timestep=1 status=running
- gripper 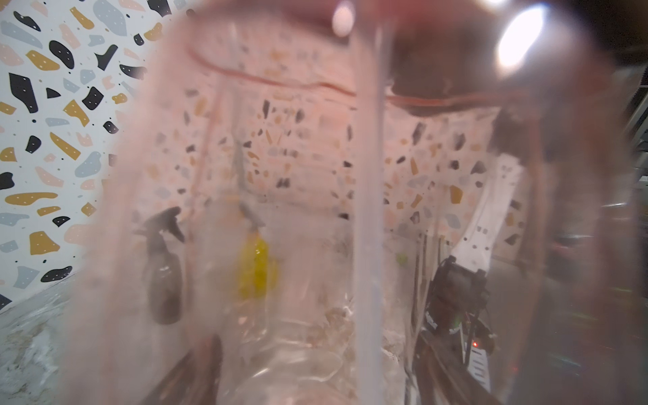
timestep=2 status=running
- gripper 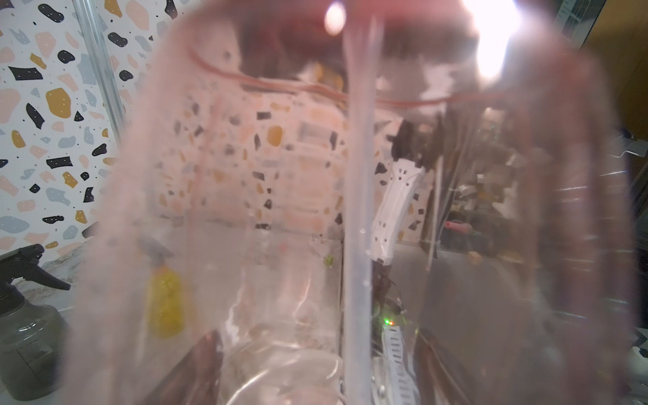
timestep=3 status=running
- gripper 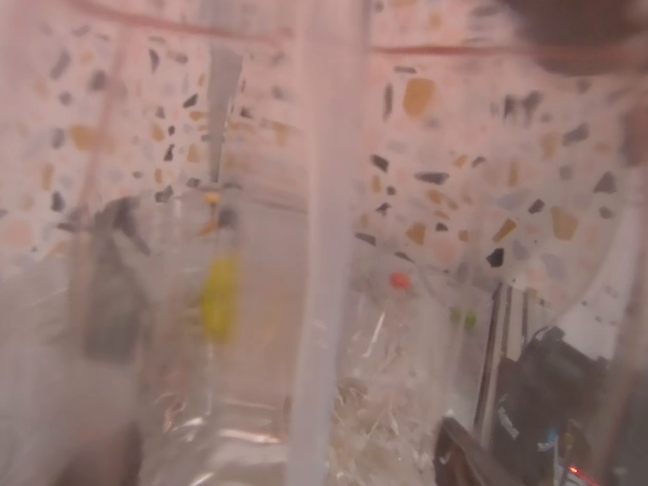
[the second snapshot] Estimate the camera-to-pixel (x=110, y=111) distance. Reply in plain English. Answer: The range from the camera to pixel (x=110, y=111) is 671mm.
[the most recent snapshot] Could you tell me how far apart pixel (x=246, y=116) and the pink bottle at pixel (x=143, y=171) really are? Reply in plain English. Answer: The straight-line distance between pixel (x=246, y=116) and the pink bottle at pixel (x=143, y=171) is 223mm.
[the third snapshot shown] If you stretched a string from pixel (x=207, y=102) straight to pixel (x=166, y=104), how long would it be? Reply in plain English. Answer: The real-world distance between pixel (x=207, y=102) and pixel (x=166, y=104) is approximately 80mm.
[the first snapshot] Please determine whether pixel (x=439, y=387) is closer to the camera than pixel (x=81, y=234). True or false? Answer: true
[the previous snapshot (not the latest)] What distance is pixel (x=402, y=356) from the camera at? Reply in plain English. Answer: The camera is separated from pixel (x=402, y=356) by 92mm.
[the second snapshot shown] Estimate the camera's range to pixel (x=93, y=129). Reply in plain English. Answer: The estimated depth of pixel (x=93, y=129) from the camera is 645mm.
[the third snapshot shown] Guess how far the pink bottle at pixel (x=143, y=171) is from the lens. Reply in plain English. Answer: In camera coordinates, the pink bottle at pixel (x=143, y=171) has a depth of 632mm.
